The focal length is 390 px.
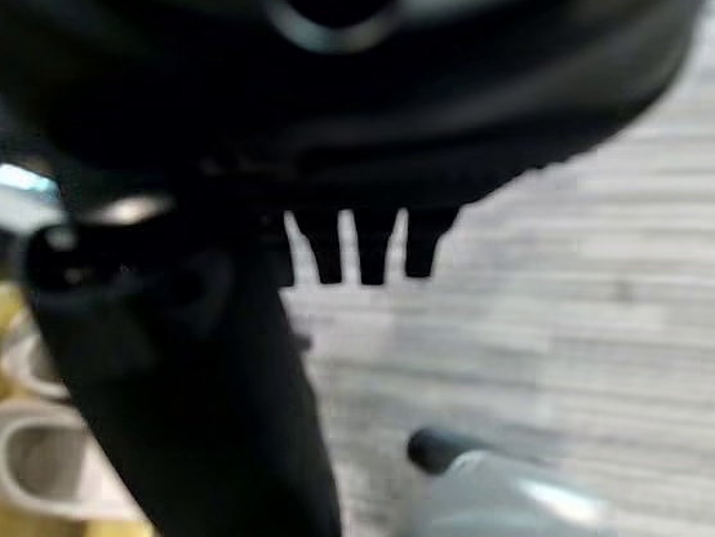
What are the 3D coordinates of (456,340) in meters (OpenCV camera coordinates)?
(0.151, 0.109, 0.581)

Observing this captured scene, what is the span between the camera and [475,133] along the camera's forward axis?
55 millimetres

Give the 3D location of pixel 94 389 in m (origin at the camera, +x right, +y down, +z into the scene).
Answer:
(-0.040, 0.018, 0.059)

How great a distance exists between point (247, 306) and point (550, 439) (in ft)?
1.881

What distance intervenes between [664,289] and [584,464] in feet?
0.868

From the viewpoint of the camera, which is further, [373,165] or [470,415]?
[470,415]

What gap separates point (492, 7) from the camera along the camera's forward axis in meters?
0.043

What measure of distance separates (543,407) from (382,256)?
0.502m

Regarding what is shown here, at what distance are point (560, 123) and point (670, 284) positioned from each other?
0.628m

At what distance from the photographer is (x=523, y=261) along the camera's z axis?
0.589 metres

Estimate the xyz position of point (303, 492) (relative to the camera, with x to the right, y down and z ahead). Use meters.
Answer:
(-0.011, 0.047, 0.080)

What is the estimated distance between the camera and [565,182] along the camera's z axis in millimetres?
608

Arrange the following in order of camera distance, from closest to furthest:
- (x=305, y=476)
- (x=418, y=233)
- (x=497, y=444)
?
(x=305, y=476) < (x=418, y=233) < (x=497, y=444)

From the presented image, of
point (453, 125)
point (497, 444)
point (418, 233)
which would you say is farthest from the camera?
point (497, 444)

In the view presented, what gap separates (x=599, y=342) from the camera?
1.740 ft

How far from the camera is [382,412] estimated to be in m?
0.582

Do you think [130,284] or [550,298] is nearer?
[130,284]

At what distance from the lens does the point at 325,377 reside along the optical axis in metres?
0.623

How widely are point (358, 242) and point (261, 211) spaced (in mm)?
63

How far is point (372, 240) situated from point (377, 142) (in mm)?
71

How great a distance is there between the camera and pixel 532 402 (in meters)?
0.530

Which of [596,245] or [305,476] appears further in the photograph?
[596,245]

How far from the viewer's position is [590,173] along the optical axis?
602 mm
